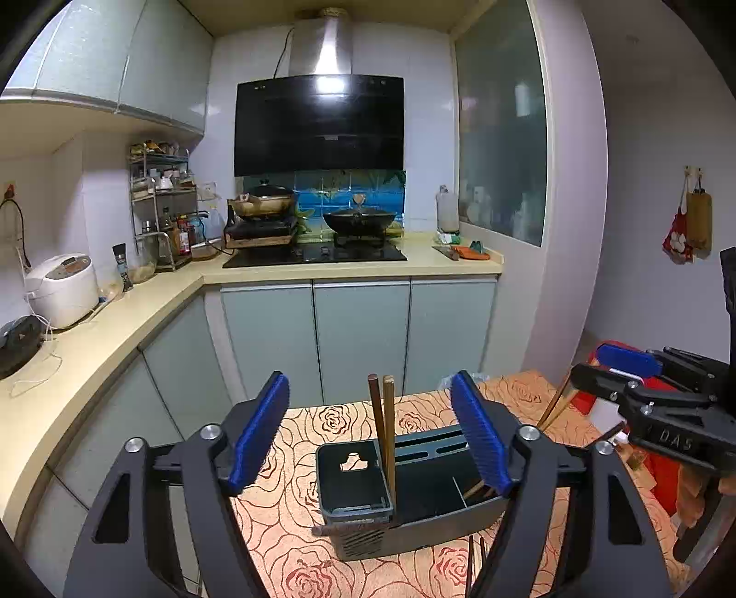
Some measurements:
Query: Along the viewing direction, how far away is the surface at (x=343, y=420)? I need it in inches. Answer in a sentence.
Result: Relative to the camera, the surface at (x=343, y=420) sits at a depth of 18.8 inches.
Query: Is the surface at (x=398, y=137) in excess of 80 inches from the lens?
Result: No.
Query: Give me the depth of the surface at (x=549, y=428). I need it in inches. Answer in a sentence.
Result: The distance from the camera to the surface at (x=549, y=428) is 16.5 inches.
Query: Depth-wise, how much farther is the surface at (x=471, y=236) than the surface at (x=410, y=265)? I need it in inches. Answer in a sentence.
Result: The surface at (x=471, y=236) is more remote from the camera than the surface at (x=410, y=265) by 10.8 inches.
